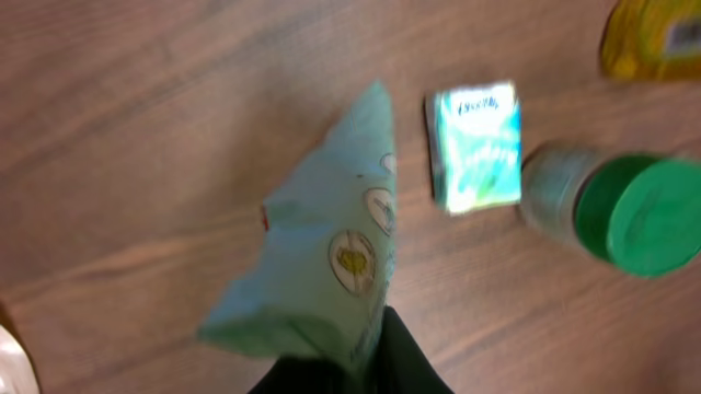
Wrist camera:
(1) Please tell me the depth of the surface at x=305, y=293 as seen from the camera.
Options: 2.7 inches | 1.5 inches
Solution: 2.7 inches
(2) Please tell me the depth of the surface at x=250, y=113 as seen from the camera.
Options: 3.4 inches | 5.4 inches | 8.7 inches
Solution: 8.7 inches
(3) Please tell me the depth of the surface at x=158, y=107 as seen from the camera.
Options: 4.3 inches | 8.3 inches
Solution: 8.3 inches
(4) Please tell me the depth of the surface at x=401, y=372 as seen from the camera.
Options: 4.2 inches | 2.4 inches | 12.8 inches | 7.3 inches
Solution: 2.4 inches
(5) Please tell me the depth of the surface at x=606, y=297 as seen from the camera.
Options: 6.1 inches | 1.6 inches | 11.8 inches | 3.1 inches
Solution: 11.8 inches
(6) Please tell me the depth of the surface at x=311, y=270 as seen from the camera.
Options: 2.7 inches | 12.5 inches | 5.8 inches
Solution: 2.7 inches
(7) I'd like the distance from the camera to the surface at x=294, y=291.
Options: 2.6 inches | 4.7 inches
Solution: 2.6 inches
